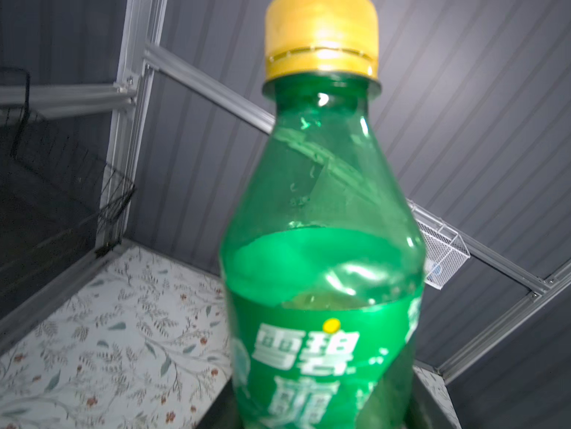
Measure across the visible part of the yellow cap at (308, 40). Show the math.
Real size ≈ 3.0 cm
Edges: (265, 40), (378, 40)
Size in the image = 378 - 265 = 113 px
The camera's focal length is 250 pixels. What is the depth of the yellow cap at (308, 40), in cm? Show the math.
Depth = focal length × real size / size in the image = 250 × 3.0 / 113 = 6.6 cm
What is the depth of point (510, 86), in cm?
52.4
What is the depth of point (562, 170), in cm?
60.5
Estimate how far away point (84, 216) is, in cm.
58.2
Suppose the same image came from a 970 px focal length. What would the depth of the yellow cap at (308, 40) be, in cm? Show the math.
Depth = focal length × real size / size in the image = 970 × 3.0 / 113 = 25.8 cm
